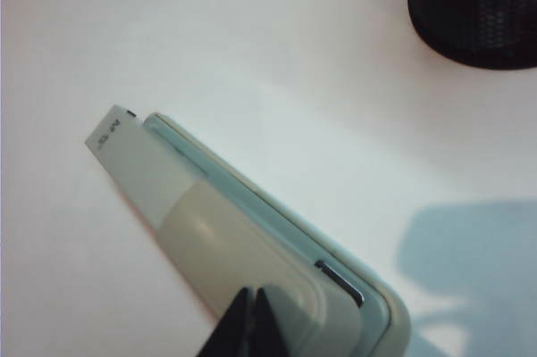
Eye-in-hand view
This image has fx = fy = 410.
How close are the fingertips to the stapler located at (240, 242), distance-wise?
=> About 0.024 m straight-line.
